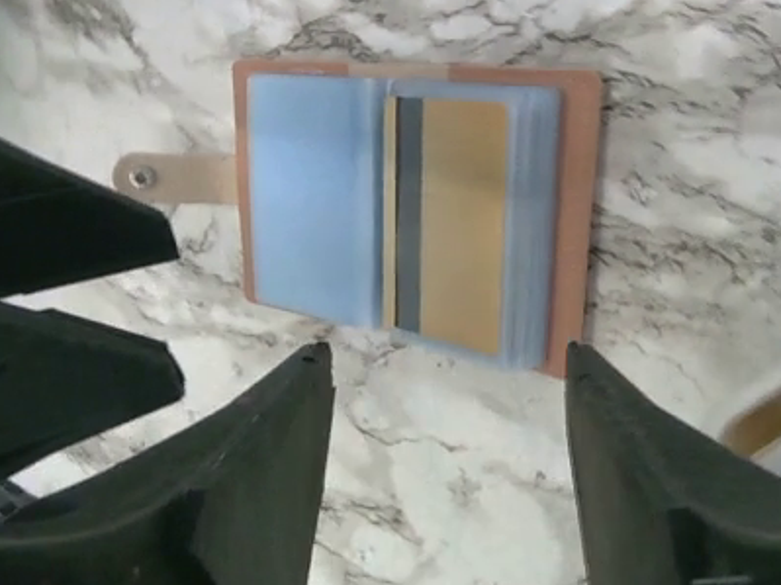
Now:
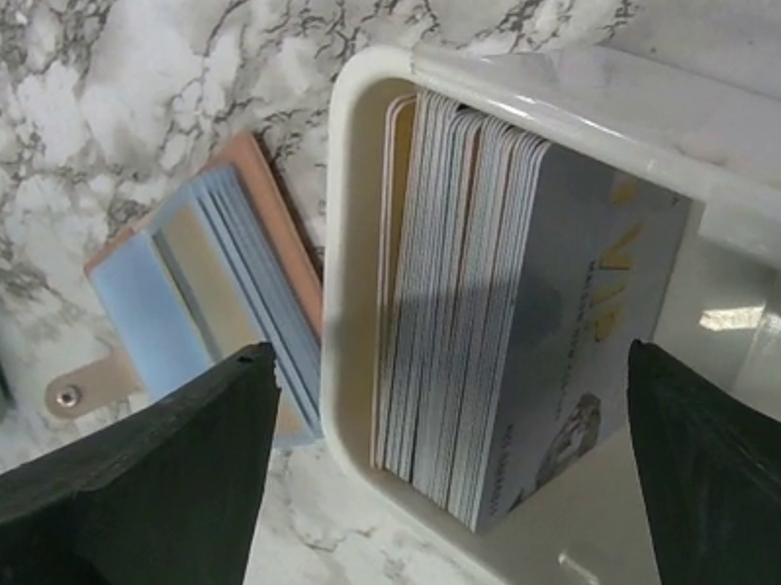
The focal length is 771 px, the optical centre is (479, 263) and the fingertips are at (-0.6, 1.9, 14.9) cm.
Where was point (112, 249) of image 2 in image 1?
[305, 71]
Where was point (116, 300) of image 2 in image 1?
[272, 119]
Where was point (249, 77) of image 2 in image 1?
[628, 27]
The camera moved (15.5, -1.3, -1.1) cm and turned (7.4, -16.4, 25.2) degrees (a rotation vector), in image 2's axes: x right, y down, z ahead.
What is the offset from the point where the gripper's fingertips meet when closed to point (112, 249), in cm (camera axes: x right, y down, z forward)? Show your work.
Match in image 1: (305, 71)
Lens distortion: small
Corrected for the turn = (305, 71) rotated by (-7.4, 16.4, -25.2) degrees = (483, 217)
Disparity in x = 483 - 112 = 371 px
Pixels from centre = 483 - 479 = 4 px
Depth = (focal length * move right - pixels from centre * move ahead) / disparity = (771 * 15.5 - 4 * (-1.1)) / 371 = (11950.5 - (-4.4)) / 371 = 11954.9 / 371 = 32.2 cm
Right of the camera = (x - centre x) * depth / focal length = (112 - 479) * 32.2 / 771 = -15.3 cm
Down from the camera = (y - centre y) * depth / focal length = (249 - 263) * 32.2 / 771 = -0.6 cm
From the fingertips = (right, down, depth) - fingertips = (-15.3, -0.6, 32.2) - (-0.6, 1.9, 14.9) = (-14.7, -2.5, 17.3) cm
Between the fingers? no
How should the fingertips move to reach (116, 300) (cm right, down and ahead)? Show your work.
Match in image 1: (272, 119)
Lens distortion: small
Corrected for the turn = (272, 119) rotated by (-7.4, 16.4, -25.2) degrees = (474, 271)
Disparity in x = 474 - 116 = 358 px
Pixels from centre = 474 - 479 = -5 px
Depth = (focal length * move right - pixels from centre * move ahead) / disparity = (771 * 15.5 - (-5) * (-1.1)) / 358 = (11950.5 - 5.5) / 358 = 11945 / 358 = 33.4 cm
Right of the camera = (x - centre x) * depth / focal length = (116 - 479) * 33.4 / 771 = -15.7 cm
Down from the camera = (y - centre y) * depth / focal length = (300 - 263) * 33.4 / 771 = 1.6 cm
From the fingertips = (right, down, depth) - fingertips = (-15.7, 1.6, 33.4) - (-0.6, 1.9, 14.9) = (-15.1, -0.3, 18.5) cm
Between the fingers? no
